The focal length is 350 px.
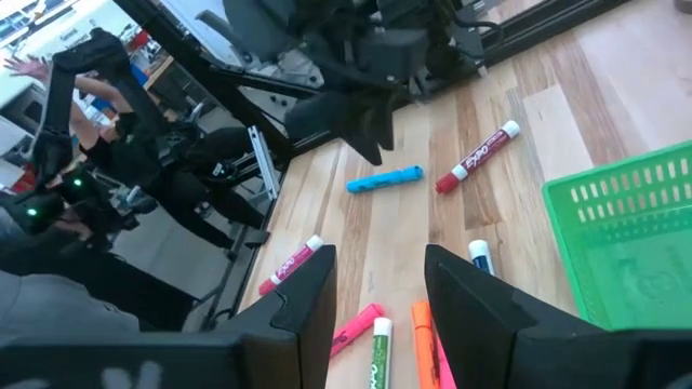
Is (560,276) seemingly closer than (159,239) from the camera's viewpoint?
Yes

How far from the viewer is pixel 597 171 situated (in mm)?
273

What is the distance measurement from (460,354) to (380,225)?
0.387 m

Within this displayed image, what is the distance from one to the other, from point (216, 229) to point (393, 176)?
1.706 m

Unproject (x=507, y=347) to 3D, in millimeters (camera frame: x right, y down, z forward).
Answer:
(28, 27, 61)

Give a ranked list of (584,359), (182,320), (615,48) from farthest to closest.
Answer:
(182,320) → (615,48) → (584,359)

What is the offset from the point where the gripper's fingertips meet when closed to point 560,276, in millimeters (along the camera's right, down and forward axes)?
(171, 50, 188)

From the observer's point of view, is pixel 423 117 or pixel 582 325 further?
pixel 423 117

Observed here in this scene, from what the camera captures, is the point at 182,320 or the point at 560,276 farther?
the point at 182,320

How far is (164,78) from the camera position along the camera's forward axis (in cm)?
341.4

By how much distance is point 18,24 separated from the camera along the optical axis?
165.68 inches

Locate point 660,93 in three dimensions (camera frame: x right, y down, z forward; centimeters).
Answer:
(30.9, -10.1, 34.3)

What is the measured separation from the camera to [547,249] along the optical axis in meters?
0.318

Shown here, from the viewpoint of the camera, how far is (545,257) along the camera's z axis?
1.031ft

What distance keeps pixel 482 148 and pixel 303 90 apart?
0.343m

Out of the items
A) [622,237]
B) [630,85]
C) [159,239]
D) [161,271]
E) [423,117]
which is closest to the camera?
[622,237]

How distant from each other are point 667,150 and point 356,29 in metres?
0.267

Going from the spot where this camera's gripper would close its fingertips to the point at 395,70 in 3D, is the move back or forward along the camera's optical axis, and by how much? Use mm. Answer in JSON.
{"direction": "forward", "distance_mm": 217}

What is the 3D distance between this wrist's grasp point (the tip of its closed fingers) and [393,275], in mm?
307

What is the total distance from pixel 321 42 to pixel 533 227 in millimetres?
269

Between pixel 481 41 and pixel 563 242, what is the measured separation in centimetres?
40.5

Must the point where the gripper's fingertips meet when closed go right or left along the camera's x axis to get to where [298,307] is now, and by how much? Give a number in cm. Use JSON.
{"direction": "left", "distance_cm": 2.0}

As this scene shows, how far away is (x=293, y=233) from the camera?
578 millimetres

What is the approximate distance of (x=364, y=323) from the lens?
374 mm

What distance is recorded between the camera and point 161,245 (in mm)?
3245

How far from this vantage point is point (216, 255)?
8.264 ft

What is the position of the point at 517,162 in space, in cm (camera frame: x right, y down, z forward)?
(19.3, -3.8, 39.6)
